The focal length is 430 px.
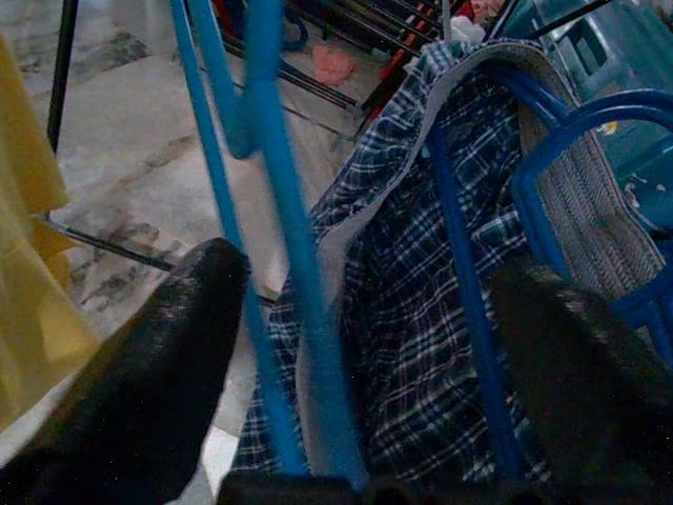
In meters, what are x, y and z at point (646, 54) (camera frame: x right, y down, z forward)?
(0.372, -0.235, 0.512)

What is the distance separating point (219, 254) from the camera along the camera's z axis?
0.297ft

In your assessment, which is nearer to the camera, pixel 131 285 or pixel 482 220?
pixel 482 220

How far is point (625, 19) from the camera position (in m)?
0.558

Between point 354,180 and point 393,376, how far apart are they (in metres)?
0.113

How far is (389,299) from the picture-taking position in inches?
10.18

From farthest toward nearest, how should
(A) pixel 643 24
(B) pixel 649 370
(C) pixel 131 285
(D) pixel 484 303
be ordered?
(C) pixel 131 285
(A) pixel 643 24
(D) pixel 484 303
(B) pixel 649 370

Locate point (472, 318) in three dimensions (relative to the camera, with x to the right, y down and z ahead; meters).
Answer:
(0.062, 0.032, 0.196)

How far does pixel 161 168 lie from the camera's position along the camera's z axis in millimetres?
972

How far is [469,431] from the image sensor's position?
191 mm

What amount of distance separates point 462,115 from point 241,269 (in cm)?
17.9

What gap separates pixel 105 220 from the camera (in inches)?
33.75

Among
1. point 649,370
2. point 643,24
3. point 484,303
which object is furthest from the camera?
point 643,24

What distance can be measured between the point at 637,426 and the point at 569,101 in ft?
0.560

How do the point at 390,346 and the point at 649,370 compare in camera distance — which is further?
the point at 390,346

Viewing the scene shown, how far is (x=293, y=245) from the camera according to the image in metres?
0.093

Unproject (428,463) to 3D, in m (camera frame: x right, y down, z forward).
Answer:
(0.043, 0.101, 0.200)

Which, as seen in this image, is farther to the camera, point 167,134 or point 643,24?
point 167,134

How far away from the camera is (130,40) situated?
114.8 cm

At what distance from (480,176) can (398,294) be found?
0.269 ft

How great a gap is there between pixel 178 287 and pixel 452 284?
6.69 inches

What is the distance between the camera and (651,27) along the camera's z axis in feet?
1.726
